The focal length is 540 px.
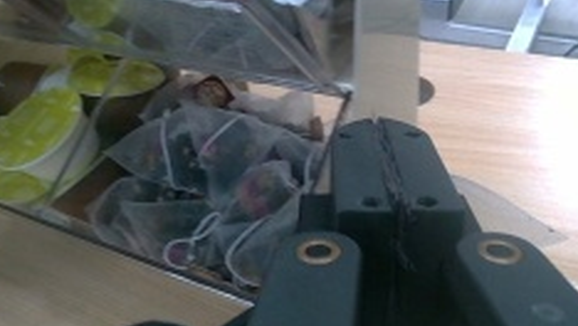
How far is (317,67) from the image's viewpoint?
0.683 feet

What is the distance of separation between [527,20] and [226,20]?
5.645 ft

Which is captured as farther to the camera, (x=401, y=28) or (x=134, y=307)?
(x=134, y=307)

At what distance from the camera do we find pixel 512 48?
157.0cm

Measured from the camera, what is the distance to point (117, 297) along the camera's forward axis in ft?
1.034

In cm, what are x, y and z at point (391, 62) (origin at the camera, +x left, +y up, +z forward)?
(-4.6, 4.5, 23.6)

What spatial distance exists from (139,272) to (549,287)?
29.4cm

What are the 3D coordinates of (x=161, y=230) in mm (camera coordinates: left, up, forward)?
(61, -33, 269)

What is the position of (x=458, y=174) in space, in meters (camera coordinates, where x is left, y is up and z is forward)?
(-0.113, -0.007, 0.350)

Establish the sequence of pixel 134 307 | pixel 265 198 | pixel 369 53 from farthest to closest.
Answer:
pixel 134 307, pixel 265 198, pixel 369 53

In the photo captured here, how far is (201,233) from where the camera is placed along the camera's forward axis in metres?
0.263

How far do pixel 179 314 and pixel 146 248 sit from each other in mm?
53

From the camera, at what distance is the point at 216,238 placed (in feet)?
0.829

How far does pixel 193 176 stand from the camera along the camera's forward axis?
29.4cm

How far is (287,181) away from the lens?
25.3 cm

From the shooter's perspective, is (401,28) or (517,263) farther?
(401,28)

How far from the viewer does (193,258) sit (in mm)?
256

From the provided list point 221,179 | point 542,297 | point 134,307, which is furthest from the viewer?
point 134,307

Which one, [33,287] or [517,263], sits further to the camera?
[33,287]

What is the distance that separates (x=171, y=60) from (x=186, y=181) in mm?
71

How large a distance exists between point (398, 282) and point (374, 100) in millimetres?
161

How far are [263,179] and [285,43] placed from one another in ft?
0.269

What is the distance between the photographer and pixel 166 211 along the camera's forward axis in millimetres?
279
